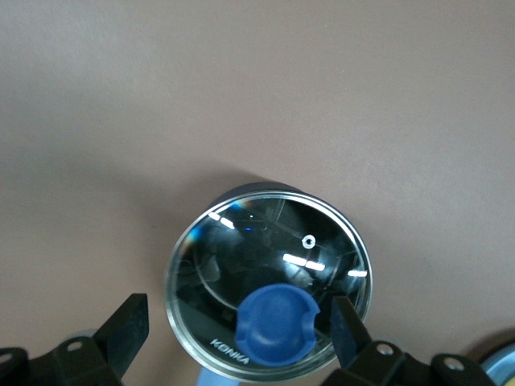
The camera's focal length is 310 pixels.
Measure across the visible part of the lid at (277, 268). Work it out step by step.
Real size ≈ 17.0 cm
Edges: (206, 366), (326, 203)
Size in pixels = √((326 − 206)² + (366 − 203)²) = 202 px
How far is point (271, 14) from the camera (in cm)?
29.4
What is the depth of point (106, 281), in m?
0.329
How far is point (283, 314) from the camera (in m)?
0.209
